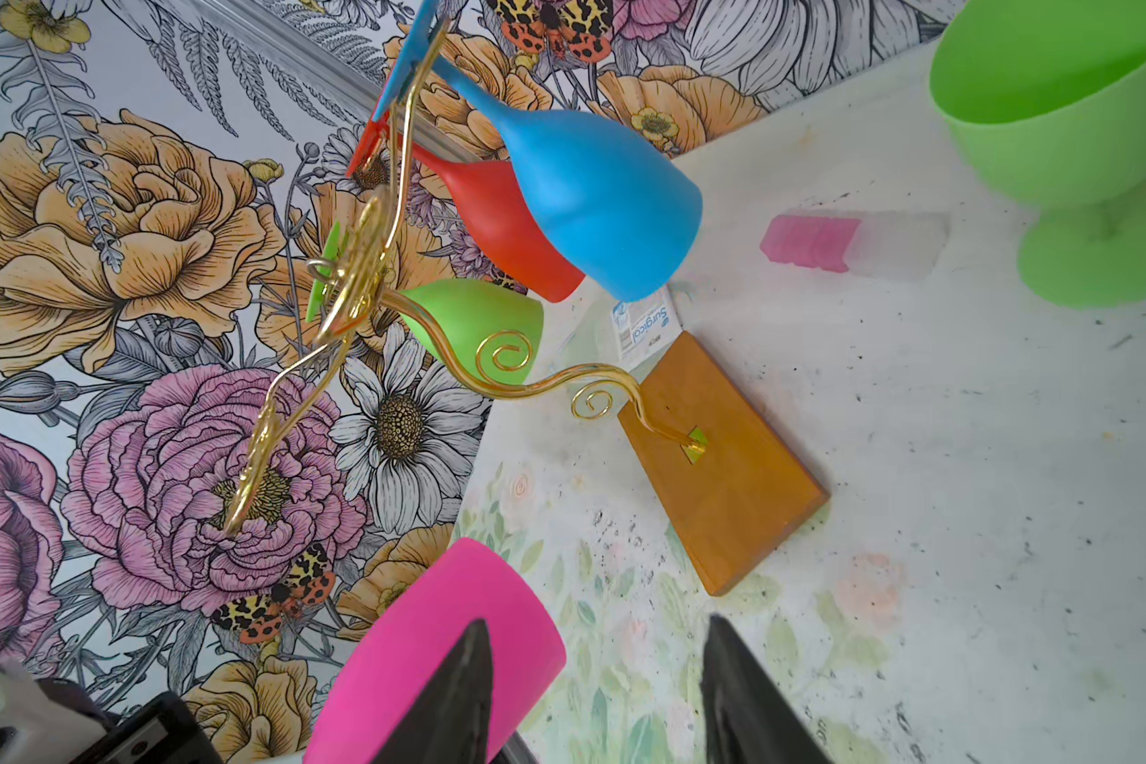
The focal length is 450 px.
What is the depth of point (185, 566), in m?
0.617
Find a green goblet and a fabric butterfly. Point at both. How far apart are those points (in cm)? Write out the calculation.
Green goblet: pixel (1082, 54), depth: about 20.2 cm
Fabric butterfly: pixel (575, 27), depth: about 51.8 cm
Difference in the image plane: about 34.0 cm
Depth difference = 51.8 - 20.2 = 31.6 cm
Straight-line distance = sqrt(difference in the image plane^2 + depth difference^2) = sqrt(34.0^2 + 31.6^2) = 46.4 cm
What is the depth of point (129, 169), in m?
0.582
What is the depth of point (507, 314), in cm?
35.6
